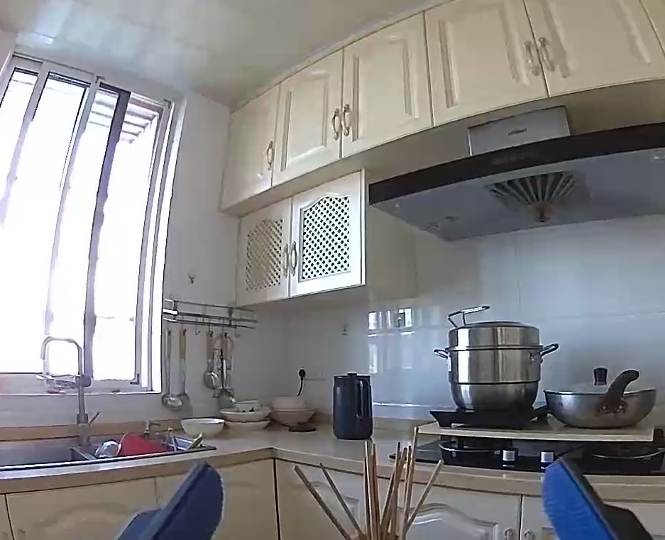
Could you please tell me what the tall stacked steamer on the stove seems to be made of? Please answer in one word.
Metal
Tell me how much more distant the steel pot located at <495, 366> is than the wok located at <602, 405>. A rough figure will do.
That's about 0.3 m.
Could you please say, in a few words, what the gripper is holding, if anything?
Nothing, it's empty
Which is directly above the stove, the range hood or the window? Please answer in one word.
Hood
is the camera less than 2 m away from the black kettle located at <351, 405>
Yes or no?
Yes.
